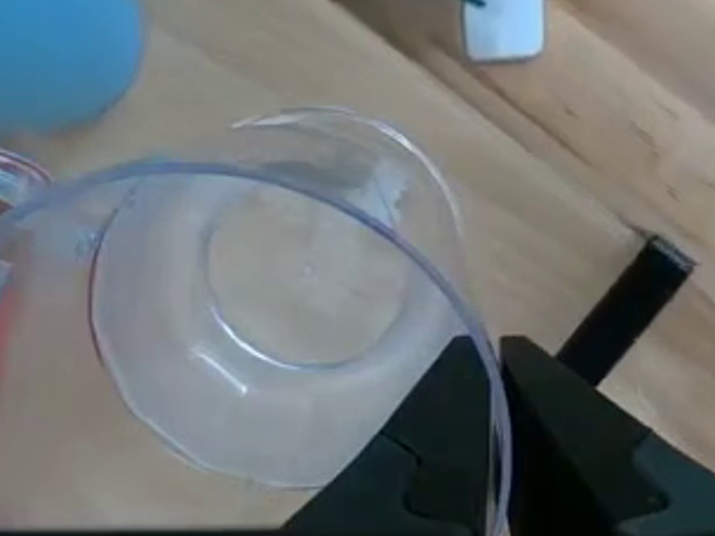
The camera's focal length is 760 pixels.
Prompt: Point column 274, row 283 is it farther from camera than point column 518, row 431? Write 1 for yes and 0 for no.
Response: 1

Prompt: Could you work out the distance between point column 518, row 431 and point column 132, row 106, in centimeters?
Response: ~17.3 cm

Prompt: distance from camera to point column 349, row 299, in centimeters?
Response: ~16.1 cm

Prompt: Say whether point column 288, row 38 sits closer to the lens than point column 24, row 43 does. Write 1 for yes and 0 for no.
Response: 0

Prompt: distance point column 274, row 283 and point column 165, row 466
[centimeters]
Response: ~7.8 cm

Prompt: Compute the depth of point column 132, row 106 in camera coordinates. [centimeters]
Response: ~22.4 cm

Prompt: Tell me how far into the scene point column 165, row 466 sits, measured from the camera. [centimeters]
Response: ~21.0 cm

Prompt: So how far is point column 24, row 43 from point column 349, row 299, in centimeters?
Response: ~9.0 cm

